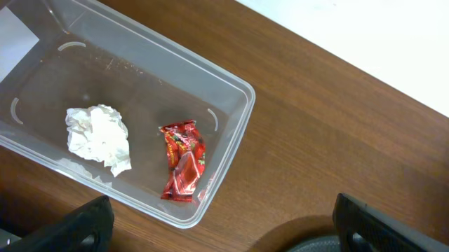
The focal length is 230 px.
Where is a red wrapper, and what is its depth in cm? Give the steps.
Location: (186, 145)
Edge pixels: (182, 122), (183, 201)
Apparent span = √((183 - 182)² + (201 - 122)²) = 79 px
Real span ≈ 10.9 cm
Depth = focal length · real span / apparent span = 230 · 10.9 / 79 = 31.7 cm
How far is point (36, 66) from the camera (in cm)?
33.1
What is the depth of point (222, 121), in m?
0.372
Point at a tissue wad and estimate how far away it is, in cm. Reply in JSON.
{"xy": [97, 129], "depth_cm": 28.3}
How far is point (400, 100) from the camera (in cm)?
46.4
